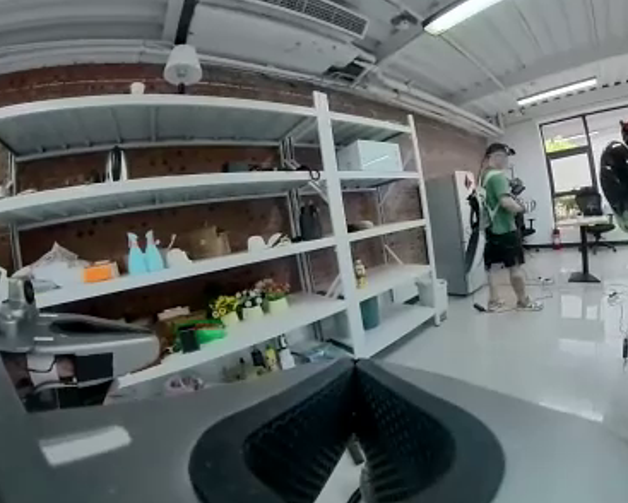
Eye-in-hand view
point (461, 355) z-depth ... 162 centimetres.
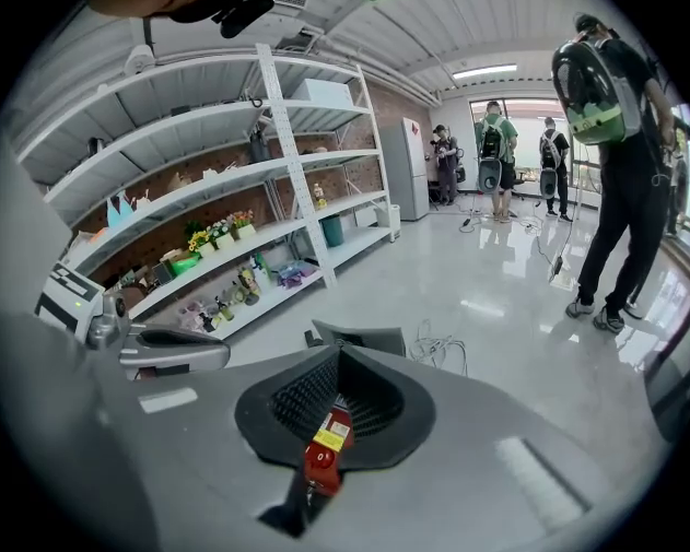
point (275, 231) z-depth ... 100 centimetres.
